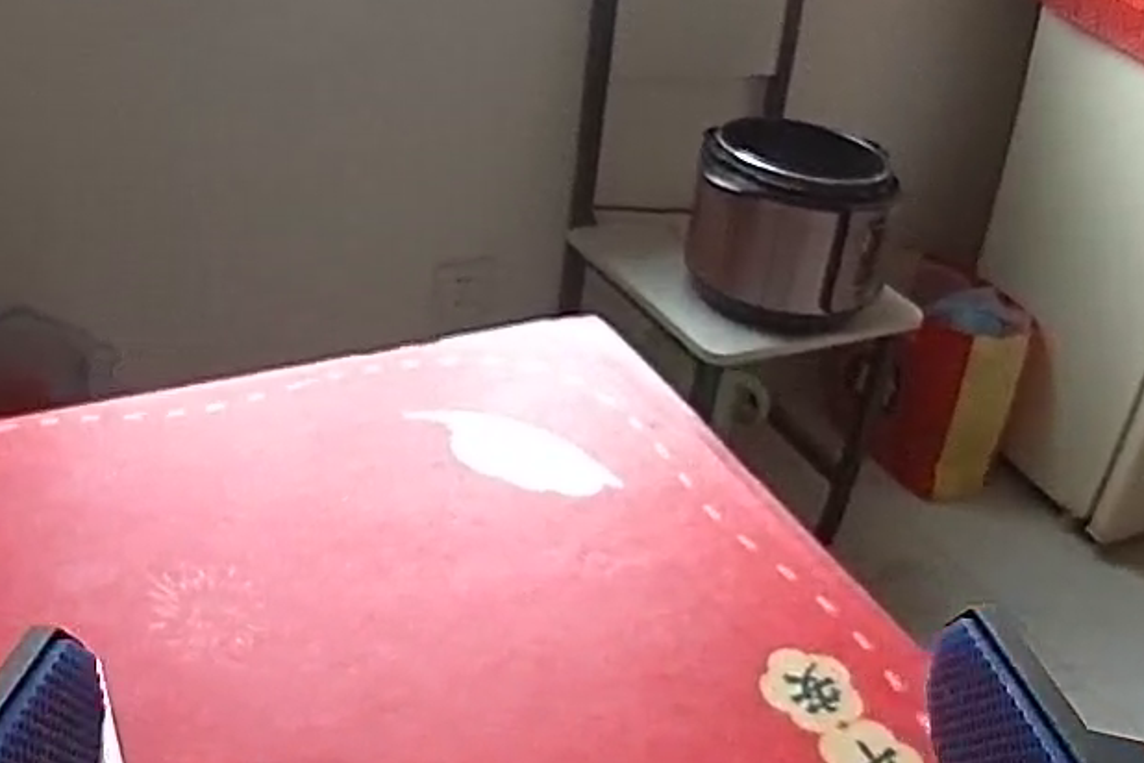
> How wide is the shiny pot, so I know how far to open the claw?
Approx. 0.25 meters
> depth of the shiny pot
Approx. 1.38 meters
